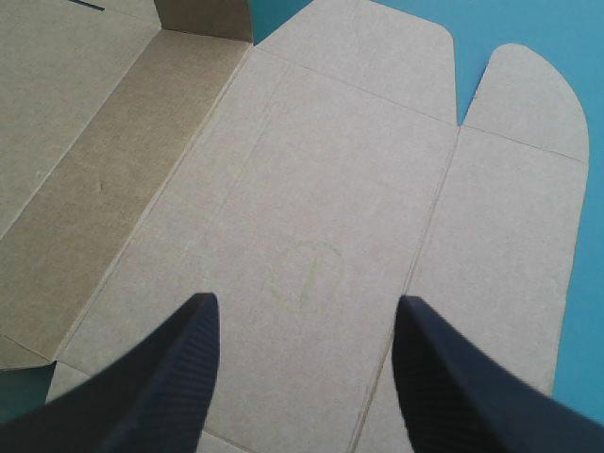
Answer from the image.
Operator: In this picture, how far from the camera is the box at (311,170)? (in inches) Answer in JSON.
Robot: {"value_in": 14.2}
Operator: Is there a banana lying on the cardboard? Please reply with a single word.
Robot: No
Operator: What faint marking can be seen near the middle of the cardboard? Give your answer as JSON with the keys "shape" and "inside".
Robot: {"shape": "circle", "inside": "a short, roughly vertical line"}
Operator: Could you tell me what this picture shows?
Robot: An unfolded piece of greyish-brown cardboard with creases and rounded flaps lies on a blue surface, with two dark gripper fingers reaching in from the bottom.
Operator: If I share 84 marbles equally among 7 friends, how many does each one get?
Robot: Each friend gets 12 marbles.
